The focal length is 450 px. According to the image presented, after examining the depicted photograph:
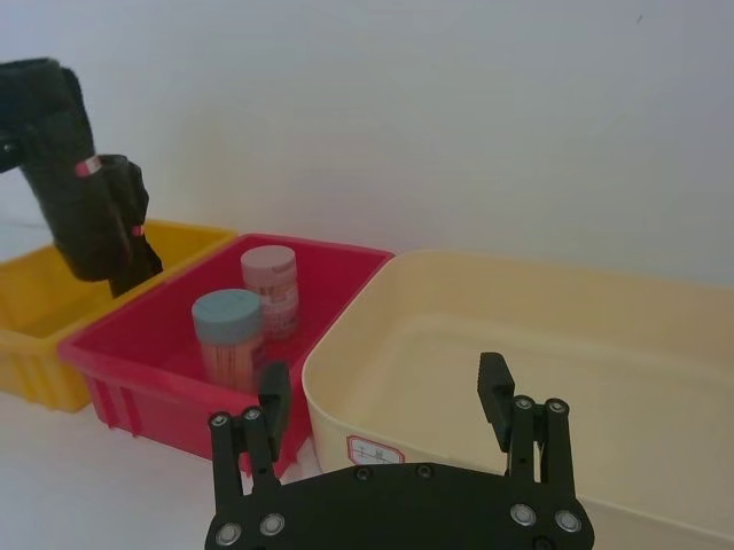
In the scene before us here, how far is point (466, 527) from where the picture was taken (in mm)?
100

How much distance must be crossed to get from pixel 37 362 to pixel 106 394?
0.199ft

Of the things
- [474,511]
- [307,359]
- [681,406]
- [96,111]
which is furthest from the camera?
[96,111]

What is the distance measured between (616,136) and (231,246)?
1.257 feet

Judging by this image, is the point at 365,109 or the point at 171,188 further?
the point at 171,188

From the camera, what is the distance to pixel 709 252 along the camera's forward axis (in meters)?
0.423

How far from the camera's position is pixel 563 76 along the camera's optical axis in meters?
0.402

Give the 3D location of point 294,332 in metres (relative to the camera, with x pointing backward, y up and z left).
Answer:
(-0.433, -0.055, 0.072)

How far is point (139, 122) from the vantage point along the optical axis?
556 mm

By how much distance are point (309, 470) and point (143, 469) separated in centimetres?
11.1

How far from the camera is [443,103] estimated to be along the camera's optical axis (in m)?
0.443

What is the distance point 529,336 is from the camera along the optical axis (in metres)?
0.433

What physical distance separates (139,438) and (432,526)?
29.0cm

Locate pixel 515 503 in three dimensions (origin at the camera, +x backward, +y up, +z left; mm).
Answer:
(-105, -54, -34)

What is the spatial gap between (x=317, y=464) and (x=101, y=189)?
0.861 feet

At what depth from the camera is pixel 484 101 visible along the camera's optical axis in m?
0.431

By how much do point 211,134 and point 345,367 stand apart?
0.349 m

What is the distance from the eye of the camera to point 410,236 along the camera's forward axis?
0.513 m

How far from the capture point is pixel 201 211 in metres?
0.582

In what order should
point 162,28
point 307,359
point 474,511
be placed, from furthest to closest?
point 162,28, point 307,359, point 474,511

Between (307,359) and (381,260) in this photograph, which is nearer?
(307,359)

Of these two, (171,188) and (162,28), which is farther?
(171,188)

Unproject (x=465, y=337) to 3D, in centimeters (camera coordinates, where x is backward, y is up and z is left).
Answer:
(-44.0, -6.1, -9.3)
